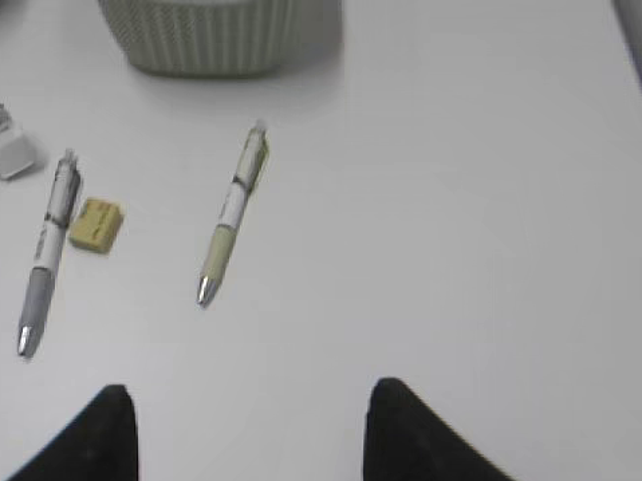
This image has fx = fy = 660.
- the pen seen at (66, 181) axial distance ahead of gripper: 12.2 inches
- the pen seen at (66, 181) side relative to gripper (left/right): left
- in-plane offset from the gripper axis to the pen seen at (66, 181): 4.4 inches to the left; 1.3 inches down
